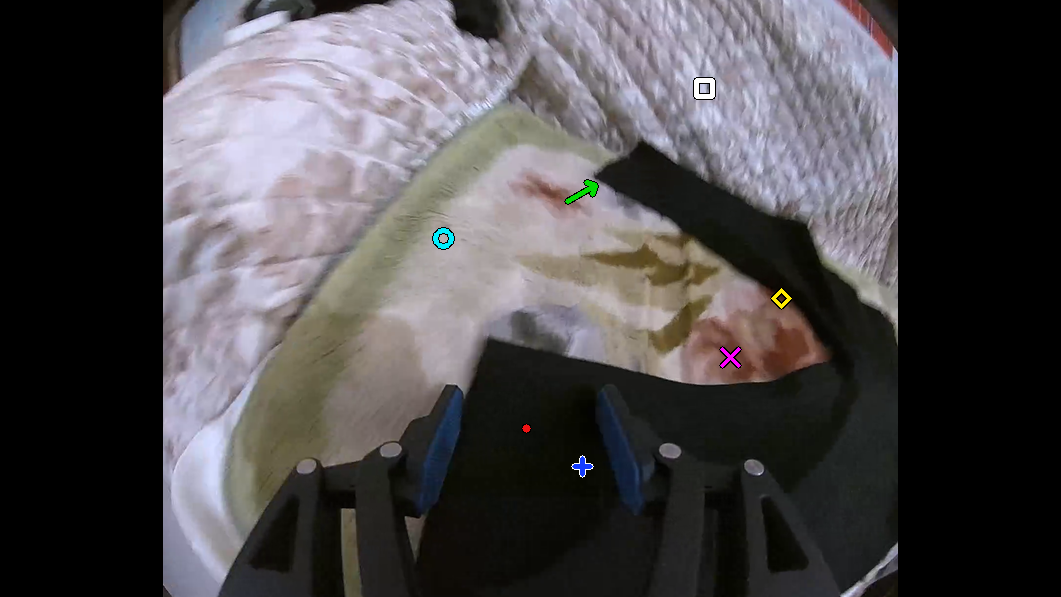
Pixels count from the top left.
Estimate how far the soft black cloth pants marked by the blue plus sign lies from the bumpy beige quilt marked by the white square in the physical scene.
0.461 m
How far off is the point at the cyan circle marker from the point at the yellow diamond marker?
0.287 m
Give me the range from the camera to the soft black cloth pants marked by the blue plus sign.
0.106 m
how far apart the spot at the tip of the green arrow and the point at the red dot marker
0.236 m
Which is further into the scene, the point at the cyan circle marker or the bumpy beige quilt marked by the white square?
The bumpy beige quilt marked by the white square
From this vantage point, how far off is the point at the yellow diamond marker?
0.207 m
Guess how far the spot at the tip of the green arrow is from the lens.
0.273 m
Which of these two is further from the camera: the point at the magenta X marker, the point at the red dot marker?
The point at the magenta X marker
